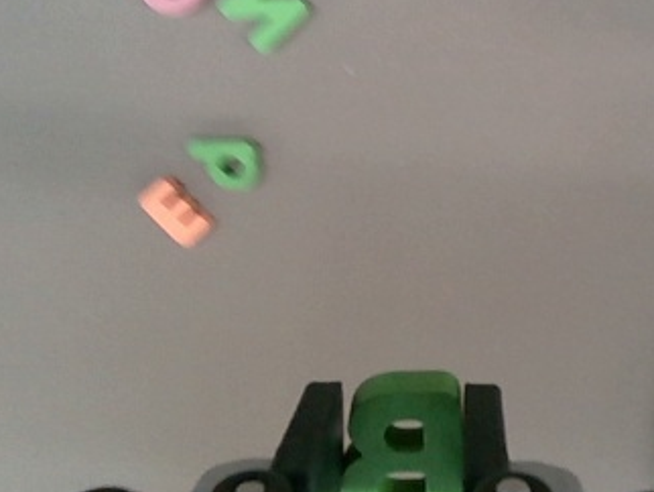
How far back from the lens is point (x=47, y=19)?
~39.0 cm
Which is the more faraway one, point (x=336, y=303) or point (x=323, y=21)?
point (x=336, y=303)
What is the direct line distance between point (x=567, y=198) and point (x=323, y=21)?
~14.7 cm
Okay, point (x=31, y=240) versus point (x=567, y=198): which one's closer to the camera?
point (x=567, y=198)
